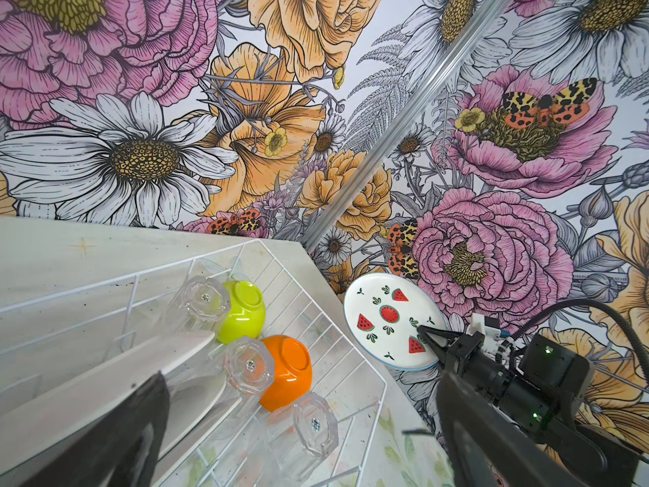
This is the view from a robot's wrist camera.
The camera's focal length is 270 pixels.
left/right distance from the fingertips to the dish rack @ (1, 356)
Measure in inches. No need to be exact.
Left: 12 in.
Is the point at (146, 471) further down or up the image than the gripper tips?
Down.
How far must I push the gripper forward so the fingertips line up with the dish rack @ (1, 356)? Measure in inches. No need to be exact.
~6 in.
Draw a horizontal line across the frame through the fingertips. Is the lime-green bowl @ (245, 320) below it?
No.
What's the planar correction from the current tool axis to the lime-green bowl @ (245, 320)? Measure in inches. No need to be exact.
Left: 3 in; down: 8 in.
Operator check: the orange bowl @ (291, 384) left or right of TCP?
Left.
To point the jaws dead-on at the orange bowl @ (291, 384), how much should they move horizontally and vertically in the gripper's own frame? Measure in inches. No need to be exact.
Left: 1 in; down: 10 in.
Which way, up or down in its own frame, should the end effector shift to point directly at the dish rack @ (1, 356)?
Down.
